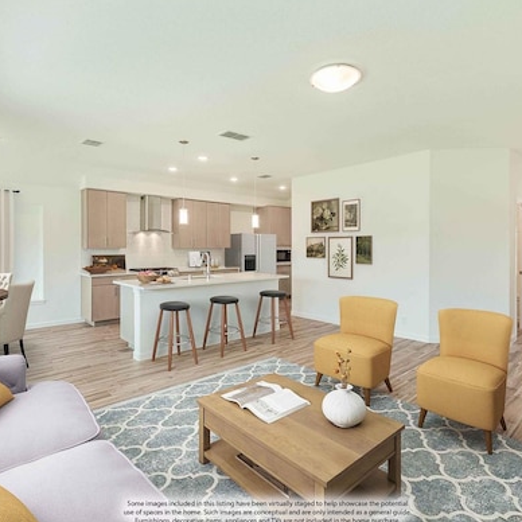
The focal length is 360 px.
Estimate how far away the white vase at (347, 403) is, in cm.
189.3
